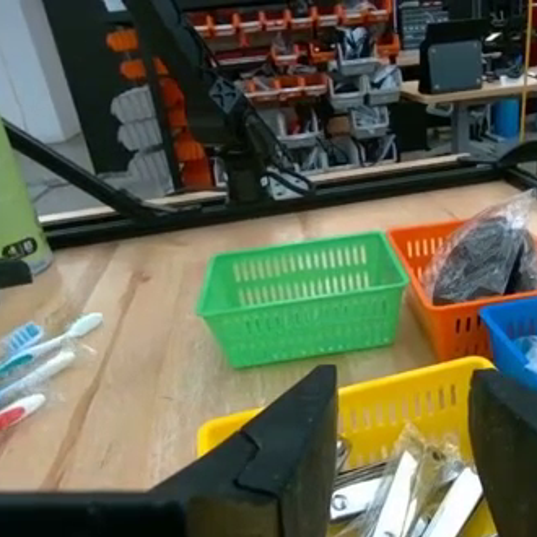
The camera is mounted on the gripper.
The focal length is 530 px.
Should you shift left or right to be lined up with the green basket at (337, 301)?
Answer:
left
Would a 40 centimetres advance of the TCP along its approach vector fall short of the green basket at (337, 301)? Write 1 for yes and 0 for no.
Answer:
0
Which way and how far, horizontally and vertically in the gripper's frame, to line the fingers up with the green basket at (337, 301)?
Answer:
1.8 centimetres to the left; 8.1 centimetres down
